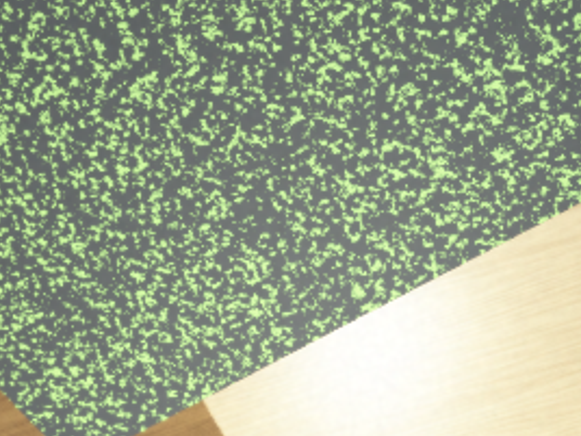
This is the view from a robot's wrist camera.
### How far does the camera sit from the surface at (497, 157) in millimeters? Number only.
263

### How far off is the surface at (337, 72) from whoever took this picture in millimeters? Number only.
259

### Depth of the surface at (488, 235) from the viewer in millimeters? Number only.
275

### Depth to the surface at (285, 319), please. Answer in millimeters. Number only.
302

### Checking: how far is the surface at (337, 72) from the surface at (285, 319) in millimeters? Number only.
90

